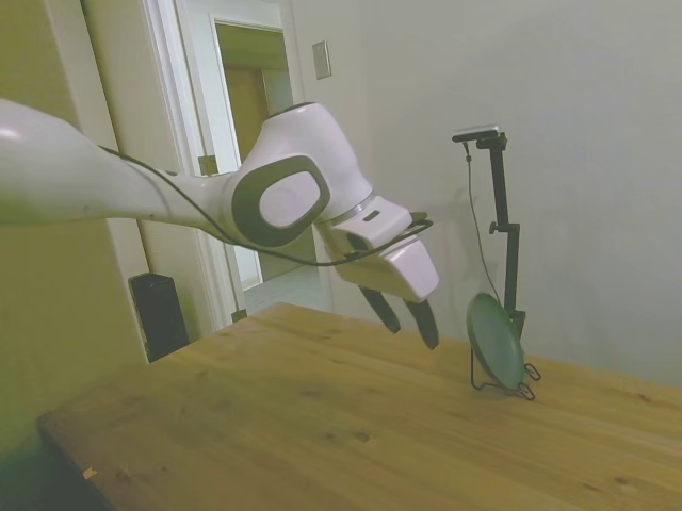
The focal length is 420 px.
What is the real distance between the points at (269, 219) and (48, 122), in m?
0.20
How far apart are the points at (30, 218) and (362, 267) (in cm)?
35.8
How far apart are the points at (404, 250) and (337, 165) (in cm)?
12.3
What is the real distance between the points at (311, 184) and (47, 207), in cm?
23.8
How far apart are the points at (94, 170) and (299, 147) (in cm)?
20.1
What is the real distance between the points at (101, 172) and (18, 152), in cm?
8.4
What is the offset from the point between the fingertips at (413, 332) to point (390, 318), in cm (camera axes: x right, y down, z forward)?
-3.0, -1.6, 2.8
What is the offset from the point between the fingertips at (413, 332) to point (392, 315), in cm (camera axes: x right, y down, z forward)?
-2.7, -2.0, 2.9
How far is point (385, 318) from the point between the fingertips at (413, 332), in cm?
4.8
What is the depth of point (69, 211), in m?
0.37
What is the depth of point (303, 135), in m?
0.46
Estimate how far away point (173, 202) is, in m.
0.50
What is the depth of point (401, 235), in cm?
48.1
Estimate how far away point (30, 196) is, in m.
0.34
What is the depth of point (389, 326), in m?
0.63
